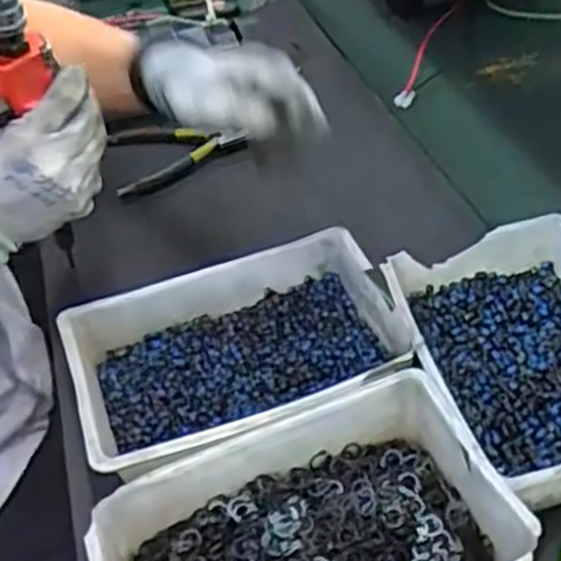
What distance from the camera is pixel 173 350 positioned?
0.573m

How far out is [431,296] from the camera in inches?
23.29

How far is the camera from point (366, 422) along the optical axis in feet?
1.608

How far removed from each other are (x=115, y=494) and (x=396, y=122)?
529 millimetres

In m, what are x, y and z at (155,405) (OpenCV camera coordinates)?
(-0.080, 0.080, 0.541)

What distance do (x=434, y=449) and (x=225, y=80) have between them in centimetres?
25.9

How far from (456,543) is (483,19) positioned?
75.8 centimetres

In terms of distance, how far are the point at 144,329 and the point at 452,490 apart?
243 mm

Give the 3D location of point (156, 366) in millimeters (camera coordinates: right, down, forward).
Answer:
(-82, 57, 563)

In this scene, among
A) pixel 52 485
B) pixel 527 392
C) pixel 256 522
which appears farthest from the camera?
pixel 52 485

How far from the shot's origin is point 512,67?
3.035 ft

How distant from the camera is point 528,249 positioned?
1.949 feet

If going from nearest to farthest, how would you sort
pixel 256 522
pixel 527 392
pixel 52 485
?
1. pixel 256 522
2. pixel 527 392
3. pixel 52 485

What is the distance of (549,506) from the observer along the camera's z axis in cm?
46.2

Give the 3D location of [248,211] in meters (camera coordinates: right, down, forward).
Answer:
(-0.031, -0.068, 0.824)

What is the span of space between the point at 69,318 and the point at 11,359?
0.820 ft

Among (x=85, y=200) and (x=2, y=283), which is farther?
(x=2, y=283)

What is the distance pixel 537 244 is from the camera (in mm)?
592

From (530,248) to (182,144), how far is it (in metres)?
0.380

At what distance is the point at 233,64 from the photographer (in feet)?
1.681

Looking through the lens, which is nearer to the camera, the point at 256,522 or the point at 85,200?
the point at 256,522

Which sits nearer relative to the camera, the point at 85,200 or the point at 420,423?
the point at 420,423

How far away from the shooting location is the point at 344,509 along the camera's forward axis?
460 millimetres
